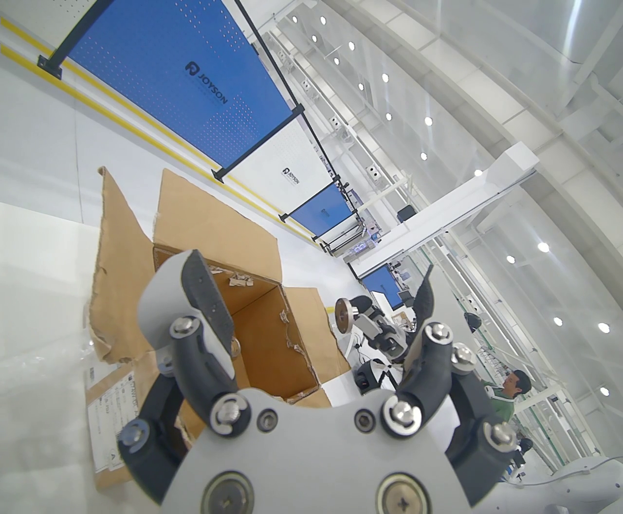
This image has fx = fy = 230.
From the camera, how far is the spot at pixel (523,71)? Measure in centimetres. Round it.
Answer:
416 centimetres.
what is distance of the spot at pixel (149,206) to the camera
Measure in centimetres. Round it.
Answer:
Roughly 144 centimetres.
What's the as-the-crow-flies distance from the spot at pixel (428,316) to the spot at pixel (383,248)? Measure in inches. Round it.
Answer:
Close to 250 inches.
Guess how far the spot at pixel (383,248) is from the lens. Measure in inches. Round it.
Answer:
Its depth is about 243 inches.
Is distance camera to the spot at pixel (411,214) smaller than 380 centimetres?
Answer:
No
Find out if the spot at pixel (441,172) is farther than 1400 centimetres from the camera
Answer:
No
